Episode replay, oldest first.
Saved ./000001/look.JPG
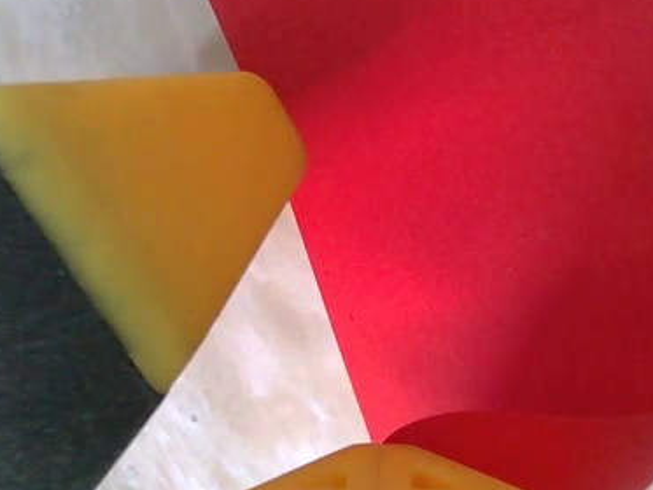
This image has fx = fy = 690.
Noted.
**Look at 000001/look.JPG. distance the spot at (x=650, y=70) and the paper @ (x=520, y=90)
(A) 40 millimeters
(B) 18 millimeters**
(B) 18 millimeters

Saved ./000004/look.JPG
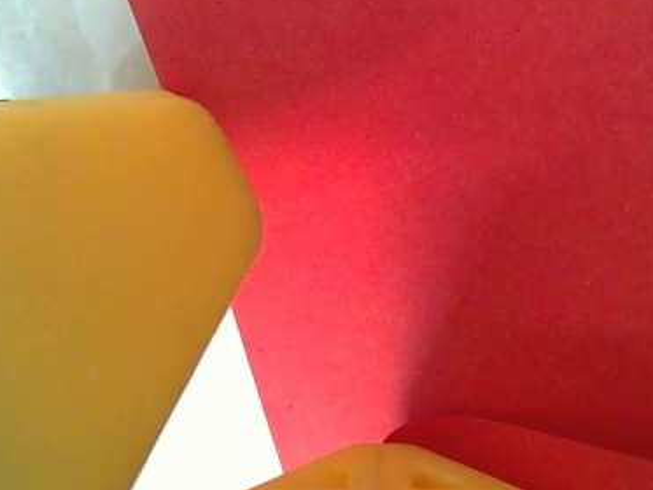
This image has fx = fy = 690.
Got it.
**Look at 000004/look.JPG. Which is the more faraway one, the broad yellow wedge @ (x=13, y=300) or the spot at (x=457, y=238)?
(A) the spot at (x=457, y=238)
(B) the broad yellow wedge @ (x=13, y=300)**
(A) the spot at (x=457, y=238)

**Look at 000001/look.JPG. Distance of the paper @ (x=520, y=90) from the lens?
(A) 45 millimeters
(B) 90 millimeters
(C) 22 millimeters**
(B) 90 millimeters

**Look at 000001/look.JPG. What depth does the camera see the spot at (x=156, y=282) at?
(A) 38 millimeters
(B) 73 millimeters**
(B) 73 millimeters

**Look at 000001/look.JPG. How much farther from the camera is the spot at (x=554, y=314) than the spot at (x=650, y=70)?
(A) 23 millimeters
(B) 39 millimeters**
(A) 23 millimeters

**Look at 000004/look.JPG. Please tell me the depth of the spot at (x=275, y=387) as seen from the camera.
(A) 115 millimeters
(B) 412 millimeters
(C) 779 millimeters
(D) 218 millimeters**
(A) 115 millimeters

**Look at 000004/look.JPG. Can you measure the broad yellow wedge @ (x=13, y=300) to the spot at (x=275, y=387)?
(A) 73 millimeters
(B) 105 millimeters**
(A) 73 millimeters

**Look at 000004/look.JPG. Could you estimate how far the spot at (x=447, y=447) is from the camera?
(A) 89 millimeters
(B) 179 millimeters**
(A) 89 millimeters

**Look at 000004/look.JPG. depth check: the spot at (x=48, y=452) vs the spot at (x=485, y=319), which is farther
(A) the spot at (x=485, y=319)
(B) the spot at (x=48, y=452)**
(A) the spot at (x=485, y=319)

